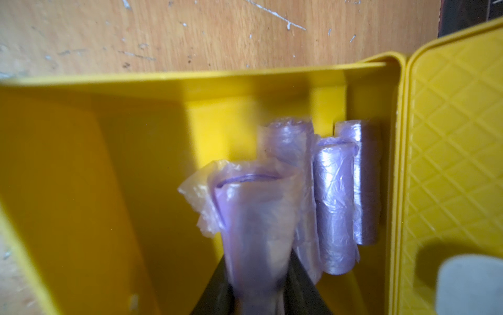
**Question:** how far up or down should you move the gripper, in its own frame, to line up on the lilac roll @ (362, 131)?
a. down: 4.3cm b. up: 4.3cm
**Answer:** b

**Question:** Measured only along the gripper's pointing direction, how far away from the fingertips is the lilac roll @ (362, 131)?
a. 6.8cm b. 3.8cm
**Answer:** a

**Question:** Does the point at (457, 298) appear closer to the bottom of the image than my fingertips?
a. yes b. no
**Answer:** a

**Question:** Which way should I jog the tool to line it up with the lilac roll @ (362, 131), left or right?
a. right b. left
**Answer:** a

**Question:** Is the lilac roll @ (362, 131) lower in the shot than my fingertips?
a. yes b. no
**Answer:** b

